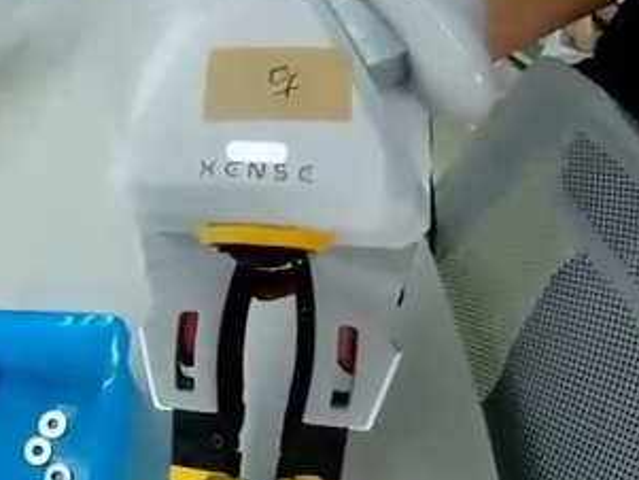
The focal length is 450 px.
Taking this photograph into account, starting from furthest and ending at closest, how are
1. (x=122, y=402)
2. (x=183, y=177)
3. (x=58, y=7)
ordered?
(x=58, y=7) → (x=122, y=402) → (x=183, y=177)

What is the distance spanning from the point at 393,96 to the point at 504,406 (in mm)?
248

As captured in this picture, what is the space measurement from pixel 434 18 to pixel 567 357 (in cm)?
24.1

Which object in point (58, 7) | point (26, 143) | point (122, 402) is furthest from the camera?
point (58, 7)

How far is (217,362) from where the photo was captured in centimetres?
13.8

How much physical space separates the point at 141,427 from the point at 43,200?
0.213m

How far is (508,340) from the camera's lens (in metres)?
0.280

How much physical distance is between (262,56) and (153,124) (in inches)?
0.90

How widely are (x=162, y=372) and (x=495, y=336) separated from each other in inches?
9.10

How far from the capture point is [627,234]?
0.750 ft

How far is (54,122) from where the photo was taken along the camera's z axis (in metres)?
0.393

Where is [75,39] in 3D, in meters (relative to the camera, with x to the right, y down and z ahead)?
(-0.363, -0.322, 0.569)

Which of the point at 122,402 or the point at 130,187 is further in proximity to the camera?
the point at 122,402

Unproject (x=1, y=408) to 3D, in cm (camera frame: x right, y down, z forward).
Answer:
(-17.2, 9.1, 18.7)

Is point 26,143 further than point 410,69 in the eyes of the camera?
Yes

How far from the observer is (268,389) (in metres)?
0.230

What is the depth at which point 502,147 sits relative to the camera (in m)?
0.304

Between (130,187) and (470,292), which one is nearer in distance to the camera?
(130,187)

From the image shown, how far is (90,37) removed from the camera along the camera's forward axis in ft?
1.886

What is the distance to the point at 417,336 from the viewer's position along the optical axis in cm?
26.7

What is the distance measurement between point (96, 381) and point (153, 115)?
188 mm

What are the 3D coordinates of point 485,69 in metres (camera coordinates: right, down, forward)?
(0.033, -0.033, 0.078)

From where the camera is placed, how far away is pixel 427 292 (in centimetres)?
29.5
